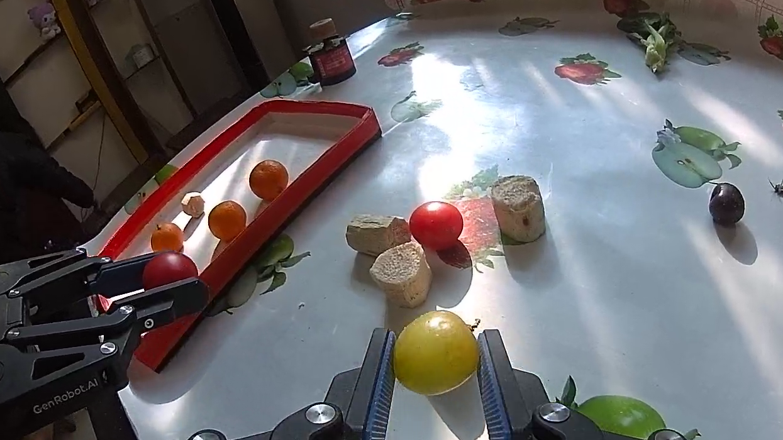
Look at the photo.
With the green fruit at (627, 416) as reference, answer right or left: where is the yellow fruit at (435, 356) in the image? Left
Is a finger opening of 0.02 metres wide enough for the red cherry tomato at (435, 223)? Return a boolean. False
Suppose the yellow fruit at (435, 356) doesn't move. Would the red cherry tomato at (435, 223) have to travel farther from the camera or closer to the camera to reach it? Closer
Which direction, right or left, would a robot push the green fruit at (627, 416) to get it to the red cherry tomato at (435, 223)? Left
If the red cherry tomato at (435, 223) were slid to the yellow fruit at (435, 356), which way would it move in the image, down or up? Down
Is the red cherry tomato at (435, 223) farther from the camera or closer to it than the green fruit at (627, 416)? Farther
